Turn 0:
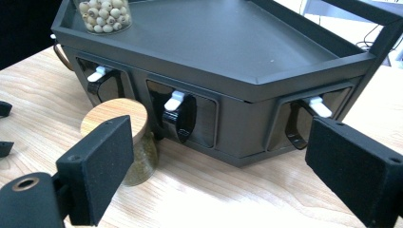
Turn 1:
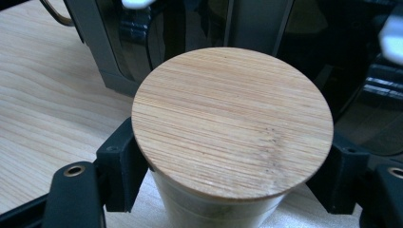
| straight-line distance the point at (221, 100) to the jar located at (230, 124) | 0.009 m |
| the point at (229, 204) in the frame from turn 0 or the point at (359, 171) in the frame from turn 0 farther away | the point at (229, 204) in the frame from turn 0 |
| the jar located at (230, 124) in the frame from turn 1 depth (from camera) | 0.057 m |
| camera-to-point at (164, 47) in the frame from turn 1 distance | 0.111 m |
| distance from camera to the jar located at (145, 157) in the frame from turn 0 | 0.221 m |
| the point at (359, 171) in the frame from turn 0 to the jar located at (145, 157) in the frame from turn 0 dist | 0.190 m |
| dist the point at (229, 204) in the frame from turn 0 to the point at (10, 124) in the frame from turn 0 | 0.339 m |
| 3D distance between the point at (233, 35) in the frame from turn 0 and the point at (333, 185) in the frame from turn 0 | 0.213 m |
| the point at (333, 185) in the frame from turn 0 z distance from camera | 0.082 m |
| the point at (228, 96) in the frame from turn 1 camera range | 0.063 m |
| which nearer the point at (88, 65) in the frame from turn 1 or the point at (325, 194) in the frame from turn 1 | the point at (325, 194) in the frame from turn 1 |
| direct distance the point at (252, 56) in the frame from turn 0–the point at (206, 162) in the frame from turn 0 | 0.134 m |
